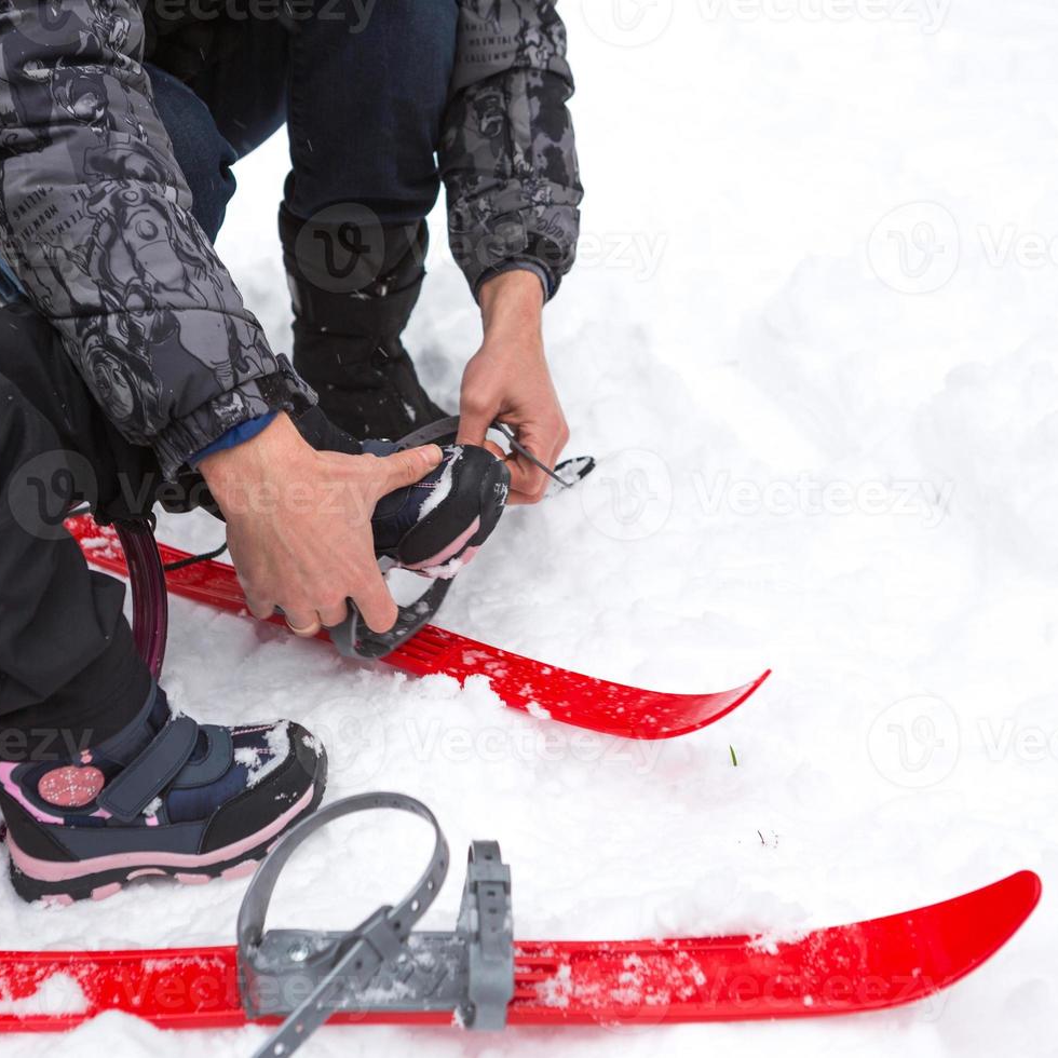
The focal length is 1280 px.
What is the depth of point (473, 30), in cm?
90.2
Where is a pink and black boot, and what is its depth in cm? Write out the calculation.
Location: (157, 803)
Edges: (7, 838), (324, 764)
Size in the image = sqrt((324 - 7)^2 + (838 - 764)^2) = 326 px
Actual size: about 18.8 cm
Depth = focal length * actual size / size in the image = 1280 * 18.8 / 326 = 73.8 cm
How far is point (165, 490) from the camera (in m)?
0.80
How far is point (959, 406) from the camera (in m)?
1.03
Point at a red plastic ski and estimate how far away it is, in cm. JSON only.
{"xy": [545, 976], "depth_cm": 66.3}
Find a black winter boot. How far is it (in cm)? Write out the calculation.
Location: (357, 324)
Edges: (336, 226), (383, 438)
Size in the image = sqrt((383 - 336)^2 + (438 - 226)^2) = 217 px
Actual size: about 18.2 cm
Depth = focal length * actual size / size in the image = 1280 * 18.2 / 217 = 107.4 cm
